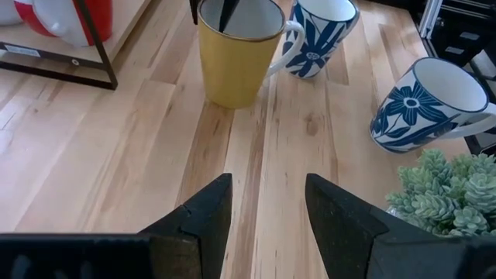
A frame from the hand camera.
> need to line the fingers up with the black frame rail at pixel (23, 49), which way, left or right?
Going by the photo, left.
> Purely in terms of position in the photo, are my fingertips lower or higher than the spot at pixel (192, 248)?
The fingertips are higher in the photo.
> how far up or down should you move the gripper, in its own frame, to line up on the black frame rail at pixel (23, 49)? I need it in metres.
The gripper should go 0.057 m up.
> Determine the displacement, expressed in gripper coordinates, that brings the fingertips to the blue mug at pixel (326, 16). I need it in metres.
Shift 0.093 m right, 0.099 m up and 0.278 m forward.
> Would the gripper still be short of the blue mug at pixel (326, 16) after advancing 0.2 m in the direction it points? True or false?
True.
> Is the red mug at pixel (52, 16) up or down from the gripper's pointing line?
For pointing at the red mug at pixel (52, 16), the required vertical shift in the tool frame is up.
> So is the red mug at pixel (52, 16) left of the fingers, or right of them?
Left, that's it.
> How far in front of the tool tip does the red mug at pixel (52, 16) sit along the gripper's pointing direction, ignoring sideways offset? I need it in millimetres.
Something like 172 mm.
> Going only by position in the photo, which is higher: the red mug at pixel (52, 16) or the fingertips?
The red mug at pixel (52, 16) is higher in the photo.
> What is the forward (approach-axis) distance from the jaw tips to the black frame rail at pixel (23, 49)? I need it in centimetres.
It's 21.0 cm.
